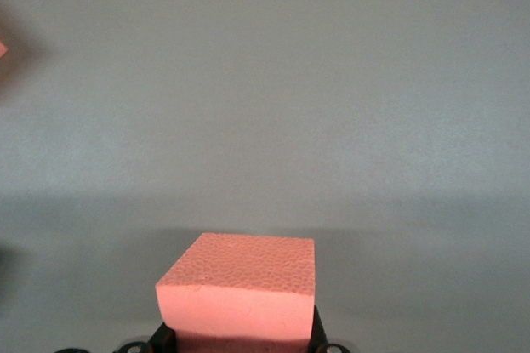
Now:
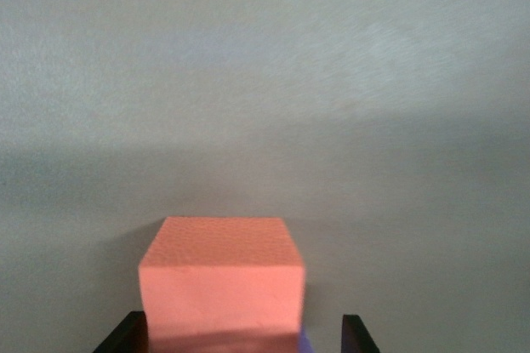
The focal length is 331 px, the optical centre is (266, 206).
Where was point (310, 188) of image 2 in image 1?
[423, 344]
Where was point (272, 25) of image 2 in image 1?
[411, 256]
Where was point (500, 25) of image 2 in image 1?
out of view
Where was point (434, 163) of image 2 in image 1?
[499, 336]
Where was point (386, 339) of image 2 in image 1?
out of view
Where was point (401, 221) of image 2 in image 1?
out of view
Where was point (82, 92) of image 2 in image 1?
hidden
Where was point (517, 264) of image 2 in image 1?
out of view
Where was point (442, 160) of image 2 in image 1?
[505, 334]
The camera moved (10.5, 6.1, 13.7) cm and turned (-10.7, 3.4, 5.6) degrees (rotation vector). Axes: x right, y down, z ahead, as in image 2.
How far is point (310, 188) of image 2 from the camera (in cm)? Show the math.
Same point in image 1: (423, 344)
Lens distortion: small
Corrected for the turn = (423, 344) rotated by (10.7, -3.4, -5.6) degrees = (401, 260)
Parallax in x = 401 - 310 = 91 px
Pixels from centre = 401 - 266 = 135 px
Depth = (focal length × move right - pixels from centre × move ahead) / parallax = (331 × 10.5 - 135 × 13.7) / 91 = (3475.5 - 1849.5) / 91 = 1626 / 91 = 17.9 cm
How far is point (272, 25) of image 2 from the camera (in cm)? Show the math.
Same point in image 1: (411, 256)
Lens distortion: small
Corrected for the turn = (411, 256) rotated by (10.7, -3.4, -5.6) degrees = (388, 180)
Parallax in y = 180 - 25 = 155 px
Pixels from centre = 180 - 206 = -26 px
Depth = (focal length × move down - pixels from centre × move ahead) / parallax = (331 × 6.1 - (-26) × 13.7) / 155 = (2019.1 - (-356.2)) / 155 = 2375.3 / 155 = 15.3 cm
